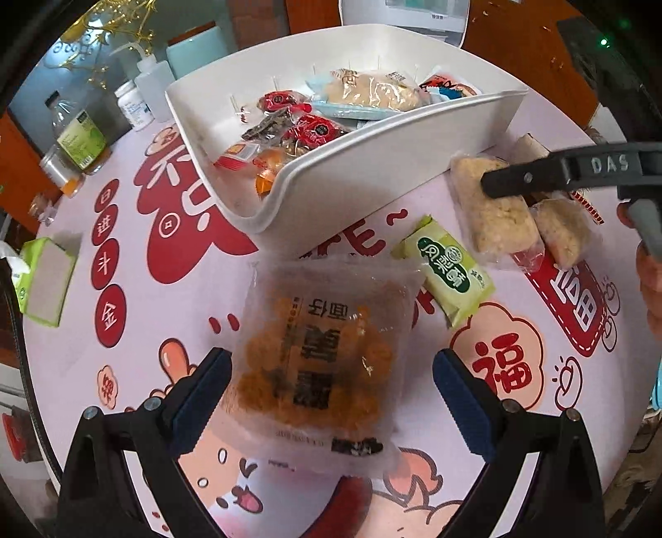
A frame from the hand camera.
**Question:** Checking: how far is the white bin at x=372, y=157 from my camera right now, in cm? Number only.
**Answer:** 12.3

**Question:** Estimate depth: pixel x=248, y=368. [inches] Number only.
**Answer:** 4.4

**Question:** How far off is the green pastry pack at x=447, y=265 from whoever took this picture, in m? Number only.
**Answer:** 0.151

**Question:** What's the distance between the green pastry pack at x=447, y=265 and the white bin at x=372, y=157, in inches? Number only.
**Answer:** 3.2

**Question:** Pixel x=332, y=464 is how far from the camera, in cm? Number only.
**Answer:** 9.8

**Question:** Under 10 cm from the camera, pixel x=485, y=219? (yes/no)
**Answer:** no

